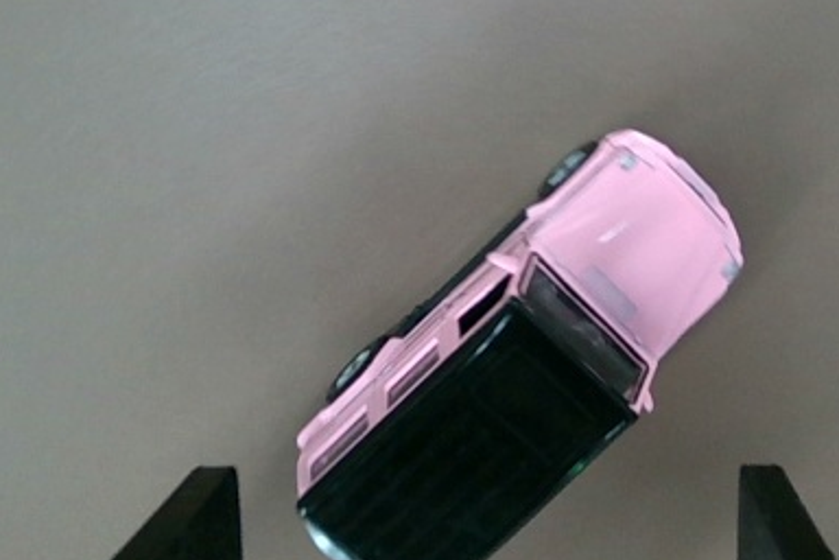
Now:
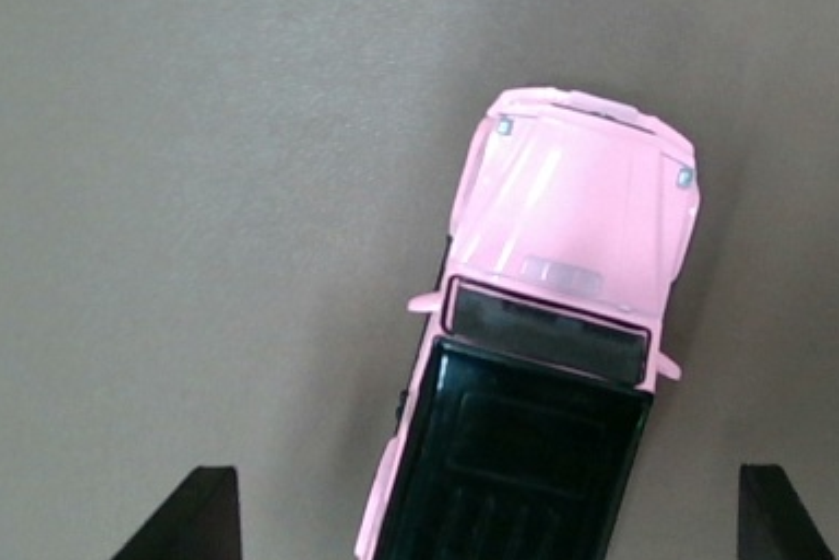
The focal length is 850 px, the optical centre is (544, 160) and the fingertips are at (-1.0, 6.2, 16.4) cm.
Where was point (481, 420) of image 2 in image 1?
[512, 370]
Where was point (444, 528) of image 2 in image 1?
[441, 436]
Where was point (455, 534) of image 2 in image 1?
[446, 445]
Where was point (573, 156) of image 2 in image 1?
[663, 212]
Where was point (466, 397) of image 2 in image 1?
[511, 348]
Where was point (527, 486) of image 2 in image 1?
[516, 435]
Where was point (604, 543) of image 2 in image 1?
[545, 502]
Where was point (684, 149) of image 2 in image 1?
[737, 246]
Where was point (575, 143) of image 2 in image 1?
[670, 203]
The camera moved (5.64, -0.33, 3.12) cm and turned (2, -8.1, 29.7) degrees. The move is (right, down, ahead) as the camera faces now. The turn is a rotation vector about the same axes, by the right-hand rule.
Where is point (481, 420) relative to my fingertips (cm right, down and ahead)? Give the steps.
In image 1: (512, 370)
Lens distortion: small
Without the rotation = (512, 370) rotated by (-2, 8.1, -29.7) degrees = (746, 361)
Disparity in x = 746 − 481 = 265 px
Pixels from centre = 746 − 544 = 202 px
Depth = (focal length × move right − pixels from centre × move ahead) ÷ disparity = (850 × 5.64 − 202 × 3.12) ÷ 265 = (4794 − 630.24) ÷ 265 = 4163.76 ÷ 265 = 15.7 cm
Right of the camera = (x − centre x) × depth ÷ focal length = (481 − 544) × 15.7 ÷ 850 = -1.2 cm
Down from the camera = (y − centre y) × depth ÷ focal length = (420 − 160) × 15.7 ÷ 850 = 4.8 cm
Offset = (right, down, depth) − fingertips = (-1.2, 4.8, 15.7) − (-1.0, 6.2, 16.4) = (-0.2, -1.4, -0.7) cm
Between the fingers? maybe
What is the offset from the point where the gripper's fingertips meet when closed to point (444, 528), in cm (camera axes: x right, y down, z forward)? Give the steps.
In image 1: (441, 436)
Lens distortion: small
Without the rotation = (441, 436) rotated by (-2, 8.1, -29.7) degrees = (716, 454)
Disparity in x = 716 − 444 = 272 px
Pixels from centre = 716 − 544 = 172 px
Depth = (focal length × move right − pixels from centre × move ahead) ÷ disparity = (850 × 5.64 − 172 × 3.12) ÷ 272 = (4794 − 536.64) ÷ 272 = 4257.36 ÷ 272 = 15.7 cm
Right of the camera = (x − centre x) × depth ÷ focal length = (444 − 544) × 15.7 ÷ 850 = -1.8 cm
Down from the camera = (y − centre y) × depth ÷ focal length = (528 − 160) × 15.7 ÷ 850 = 6.8 cm
Offset = (right, down, depth) − fingertips = (-1.8, 6.8, 15.7) − (-1.0, 6.2, 16.4) = (-0.8, 0.6, -0.7) cm
Between the fingers? yes
